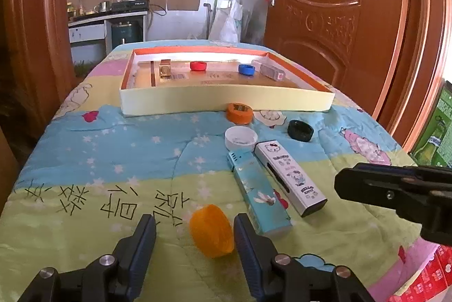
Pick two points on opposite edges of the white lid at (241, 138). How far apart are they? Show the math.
True size ~ 3.1 cm
Opposite edges: (224, 138), (257, 138)
Apparent size = 257 - 224 = 33 px
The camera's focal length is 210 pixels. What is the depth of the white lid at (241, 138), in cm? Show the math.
Depth = focal length * true size / apparent size = 210 * 3.1 / 33 = 19.7 cm
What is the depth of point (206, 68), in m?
0.351
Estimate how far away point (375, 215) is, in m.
0.136
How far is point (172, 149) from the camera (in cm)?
18.8
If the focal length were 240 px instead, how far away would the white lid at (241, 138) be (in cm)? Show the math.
Depth = focal length * true size / apparent size = 240 * 3.1 / 33 = 22.5 cm
